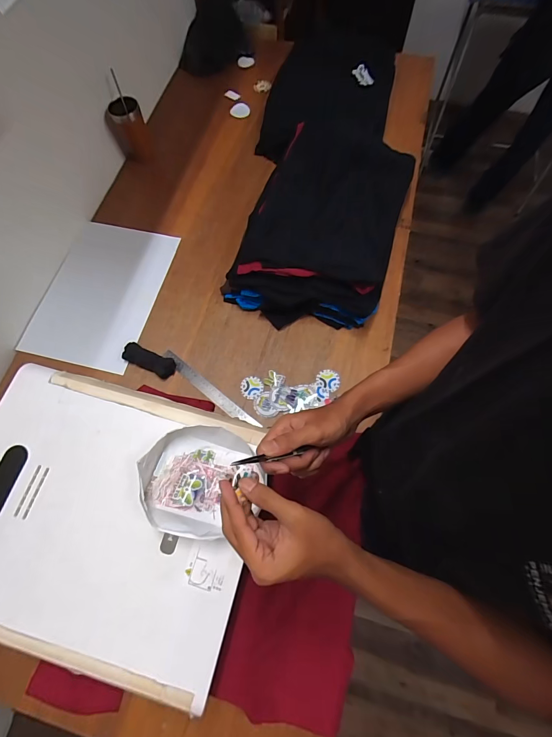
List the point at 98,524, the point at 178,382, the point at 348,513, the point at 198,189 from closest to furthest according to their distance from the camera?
the point at 98,524 → the point at 348,513 → the point at 178,382 → the point at 198,189

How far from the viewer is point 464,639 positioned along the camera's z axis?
0.31 m

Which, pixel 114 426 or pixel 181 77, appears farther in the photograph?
pixel 181 77

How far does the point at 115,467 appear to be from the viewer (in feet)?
1.87

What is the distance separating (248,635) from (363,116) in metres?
1.36

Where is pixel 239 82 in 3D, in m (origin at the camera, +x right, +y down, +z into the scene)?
(-0.126, -0.998, 1.159)

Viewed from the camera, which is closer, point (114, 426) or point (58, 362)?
point (114, 426)

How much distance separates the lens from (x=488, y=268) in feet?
1.25

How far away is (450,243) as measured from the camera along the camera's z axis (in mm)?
1887

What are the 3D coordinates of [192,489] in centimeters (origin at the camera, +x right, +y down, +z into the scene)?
(-13.4, 19.5, 53.5)

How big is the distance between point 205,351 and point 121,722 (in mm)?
706

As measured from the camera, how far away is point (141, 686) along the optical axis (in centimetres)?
46.8

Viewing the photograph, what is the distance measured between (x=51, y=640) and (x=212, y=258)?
0.84 meters

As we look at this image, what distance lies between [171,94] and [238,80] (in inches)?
10.22

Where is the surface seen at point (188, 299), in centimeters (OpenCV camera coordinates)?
(-22.6, -17.8, 85.6)

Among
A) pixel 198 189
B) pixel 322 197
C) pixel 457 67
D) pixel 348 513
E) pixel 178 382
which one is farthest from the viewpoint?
pixel 457 67

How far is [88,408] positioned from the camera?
59.3cm

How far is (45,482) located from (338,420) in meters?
0.50

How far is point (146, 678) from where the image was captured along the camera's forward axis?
0.47 meters

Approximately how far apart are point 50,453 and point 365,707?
1.43m

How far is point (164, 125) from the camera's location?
1.06 meters

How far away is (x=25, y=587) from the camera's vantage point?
1.652 ft
